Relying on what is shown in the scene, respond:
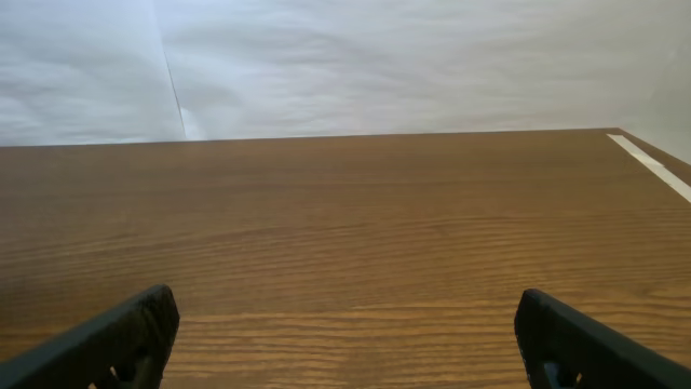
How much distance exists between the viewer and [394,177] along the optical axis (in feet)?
1.635

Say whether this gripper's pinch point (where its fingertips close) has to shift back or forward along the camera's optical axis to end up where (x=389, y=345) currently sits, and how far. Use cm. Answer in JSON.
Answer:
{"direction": "forward", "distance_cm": 18.1}

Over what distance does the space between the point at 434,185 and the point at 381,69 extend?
0.217 m

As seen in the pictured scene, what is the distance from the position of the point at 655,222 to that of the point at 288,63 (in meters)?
0.532

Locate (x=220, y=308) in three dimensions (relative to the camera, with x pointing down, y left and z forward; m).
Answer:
(0.097, 0.111, 0.311)

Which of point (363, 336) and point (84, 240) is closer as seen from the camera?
point (363, 336)

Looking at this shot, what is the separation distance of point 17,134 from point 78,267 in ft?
1.349

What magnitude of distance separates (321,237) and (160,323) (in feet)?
0.989

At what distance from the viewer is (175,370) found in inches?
10.31

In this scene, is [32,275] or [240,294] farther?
[32,275]

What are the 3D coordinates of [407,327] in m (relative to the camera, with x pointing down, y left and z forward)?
(0.107, -0.051, 0.292)

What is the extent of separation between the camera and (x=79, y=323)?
0.298m

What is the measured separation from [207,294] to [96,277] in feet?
0.393

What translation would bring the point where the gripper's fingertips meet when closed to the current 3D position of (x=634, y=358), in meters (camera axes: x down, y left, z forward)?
(-0.002, -0.049, -0.038)

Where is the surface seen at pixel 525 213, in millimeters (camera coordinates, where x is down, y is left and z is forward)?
(18, -217, 426)

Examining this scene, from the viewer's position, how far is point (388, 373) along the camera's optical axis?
26.0cm

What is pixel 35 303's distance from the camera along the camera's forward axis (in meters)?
0.317

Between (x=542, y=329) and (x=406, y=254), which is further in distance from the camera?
(x=406, y=254)

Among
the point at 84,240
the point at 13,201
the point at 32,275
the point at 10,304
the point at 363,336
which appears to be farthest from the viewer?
the point at 13,201

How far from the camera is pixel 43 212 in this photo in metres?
0.435

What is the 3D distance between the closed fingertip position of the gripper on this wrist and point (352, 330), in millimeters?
210

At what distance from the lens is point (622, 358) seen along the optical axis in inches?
2.39

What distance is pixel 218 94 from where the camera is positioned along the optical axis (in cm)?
57.4

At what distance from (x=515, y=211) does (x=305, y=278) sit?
26.8 centimetres

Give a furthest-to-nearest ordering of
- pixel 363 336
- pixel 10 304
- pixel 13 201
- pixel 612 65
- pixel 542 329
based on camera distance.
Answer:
1. pixel 612 65
2. pixel 13 201
3. pixel 10 304
4. pixel 363 336
5. pixel 542 329

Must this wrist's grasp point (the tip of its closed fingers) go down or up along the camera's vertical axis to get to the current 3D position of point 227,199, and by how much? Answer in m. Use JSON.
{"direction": "up", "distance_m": 0.028}

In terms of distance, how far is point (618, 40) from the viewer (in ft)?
1.818
